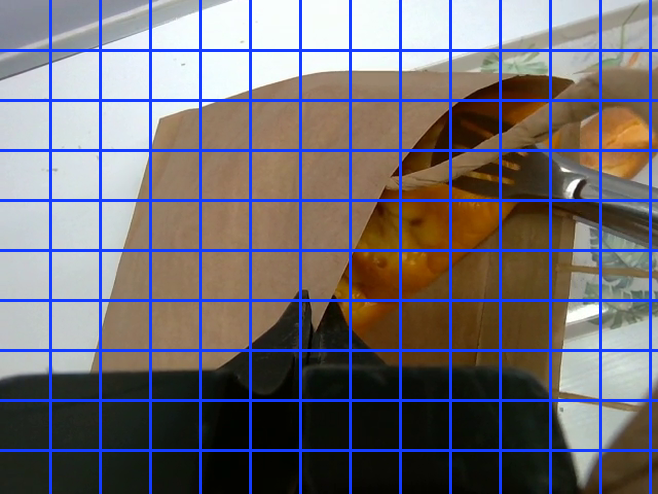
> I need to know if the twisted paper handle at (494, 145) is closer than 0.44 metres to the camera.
Yes.
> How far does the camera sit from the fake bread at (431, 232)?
0.247 metres.
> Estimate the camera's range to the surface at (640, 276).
0.378 metres.
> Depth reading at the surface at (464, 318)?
0.258 metres.
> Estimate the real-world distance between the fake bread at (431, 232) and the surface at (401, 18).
0.306 metres.
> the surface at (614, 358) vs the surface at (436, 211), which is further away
The surface at (614, 358).
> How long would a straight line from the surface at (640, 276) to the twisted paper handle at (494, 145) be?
0.286 metres.
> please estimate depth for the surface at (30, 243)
0.436 metres.
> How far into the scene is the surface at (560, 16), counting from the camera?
0.419 metres.
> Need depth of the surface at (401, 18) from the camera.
0.433 metres.
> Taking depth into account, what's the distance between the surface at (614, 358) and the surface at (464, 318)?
0.220 metres.
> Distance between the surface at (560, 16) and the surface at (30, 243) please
0.619 metres.
